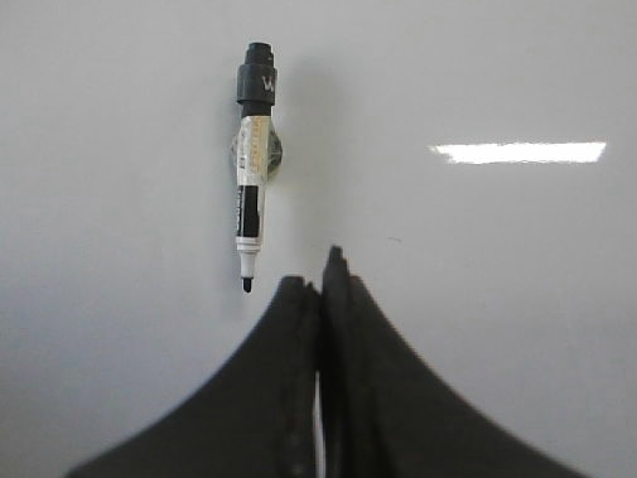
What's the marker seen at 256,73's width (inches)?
Maybe 0.7in.
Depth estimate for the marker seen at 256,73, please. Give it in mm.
Its depth is about 340mm.
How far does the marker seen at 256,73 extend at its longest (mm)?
I make the marker seen at 256,73 about 122mm.
